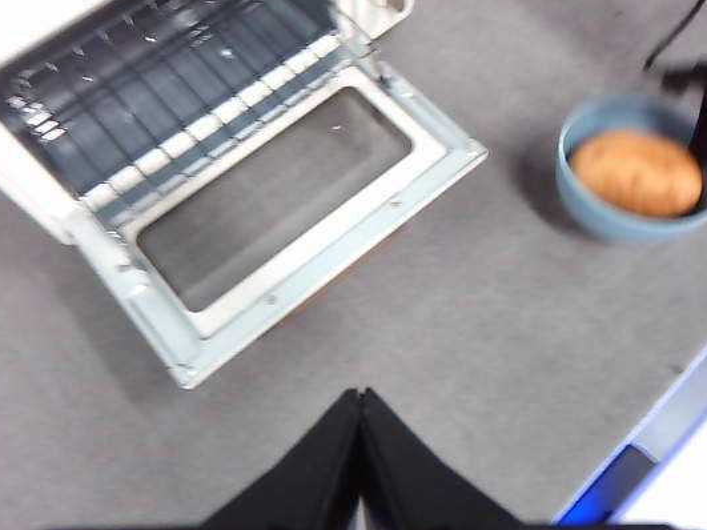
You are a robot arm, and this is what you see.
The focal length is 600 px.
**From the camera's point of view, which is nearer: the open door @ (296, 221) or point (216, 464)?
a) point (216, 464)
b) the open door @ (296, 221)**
a)

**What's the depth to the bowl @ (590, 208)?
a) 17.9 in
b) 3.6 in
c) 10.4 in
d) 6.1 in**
a)

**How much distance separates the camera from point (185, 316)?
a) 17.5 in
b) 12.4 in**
a)

